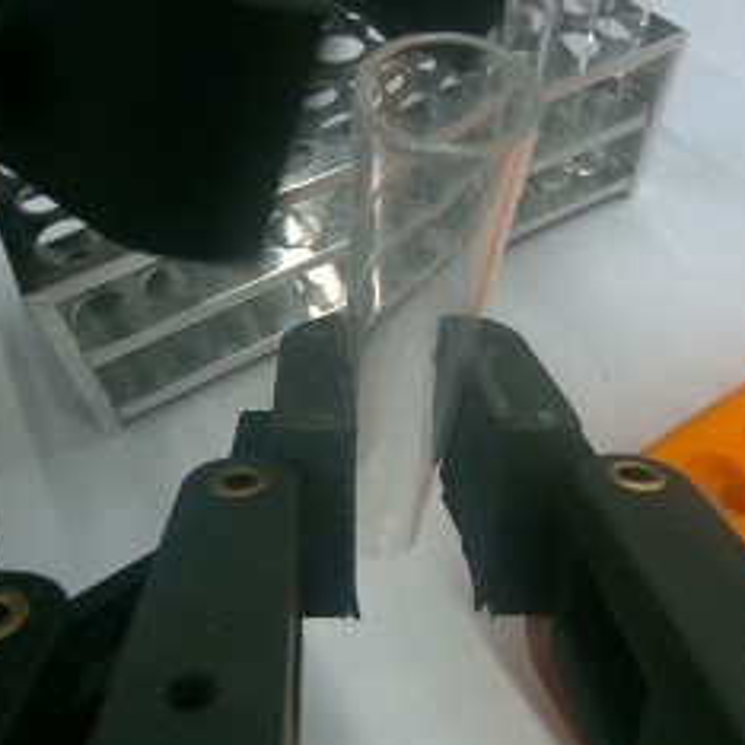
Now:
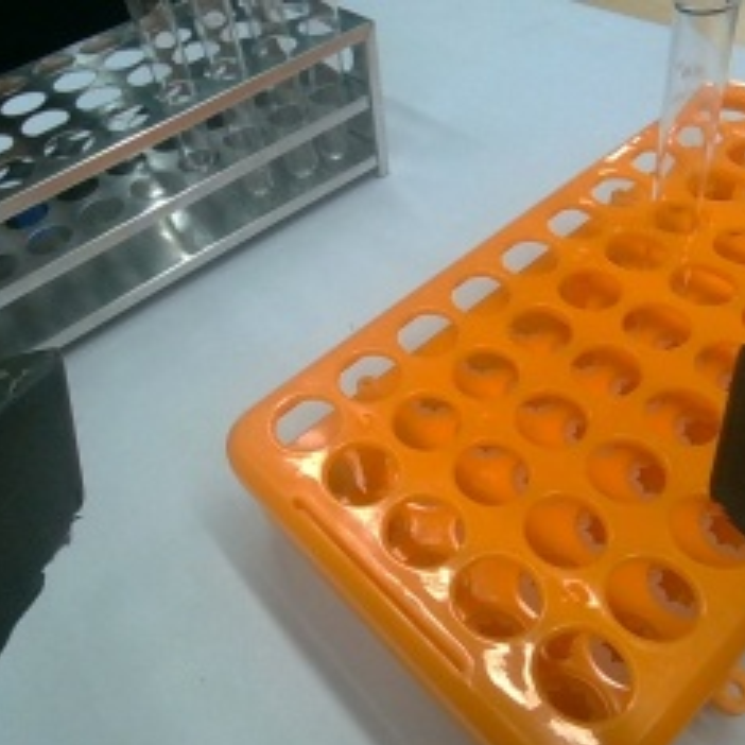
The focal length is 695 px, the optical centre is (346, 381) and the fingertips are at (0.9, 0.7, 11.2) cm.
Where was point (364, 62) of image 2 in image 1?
[659, 75]
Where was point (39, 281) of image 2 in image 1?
[295, 279]
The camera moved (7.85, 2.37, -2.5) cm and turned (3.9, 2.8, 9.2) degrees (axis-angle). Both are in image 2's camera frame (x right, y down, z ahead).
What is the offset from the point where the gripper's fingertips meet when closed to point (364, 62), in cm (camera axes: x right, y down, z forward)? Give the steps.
Same point in image 1: (659, 75)
Lens distortion: small
Without the rotation = (659, 75) rotated by (-3.9, -2.8, -9.2) degrees = (565, 94)
Parallax in x = 565 - 364 = 201 px
Pixels from centre = 565 - 346 = 219 px
Depth = (focal length * move right - pixels from centre * move ahead) / parallax = (695 * 7.85 - 219 * (-2.5)) / 201 = (5455.75 - (-547.5)) / 201 = 6003.25 / 201 = 29.9 cm
Right of the camera = (x - centre x) * depth / focal length = (364 - 346) * 29.9 / 695 = 0.8 cm
Down from the camera = (y - centre y) * depth / focal length = (62 - 381) * 29.9 / 695 = -13.7 cm
From the fingertips = (right, down, depth) - fingertips = (0.8, -13.7, 29.9) - (0.9, 0.7, 11.2) = (-0.1, -14.4, 18.7) cm
Between the fingers? no
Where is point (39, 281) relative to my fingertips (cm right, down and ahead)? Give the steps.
Same point in image 1: (295, 279)
Lens distortion: small
Without the rotation = (295, 279) rotated by (-3.9, -2.8, -9.2) degrees = (249, 338)
Parallax in x = 249 - 39 = 210 px
Pixels from centre = 249 - 346 = -97 px
Depth = (focal length * move right - pixels from centre * move ahead) / parallax = (695 * 7.85 - (-97) * (-2.5)) / 210 = (5455.75 - 242.5) / 210 = 5213.25 / 210 = 24.8 cm
Right of the camera = (x - centre x) * depth / focal length = (39 - 346) * 24.8 / 695 = -11.0 cm
Down from the camera = (y - centre y) * depth / focal length = (281 - 381) * 24.8 / 695 = -3.6 cm
From the fingertips = (right, down, depth) - fingertips = (-11.0, -3.6, 24.8) - (0.9, 0.7, 11.2) = (-11.9, -4.3, 13.6) cm
Between the fingers? no
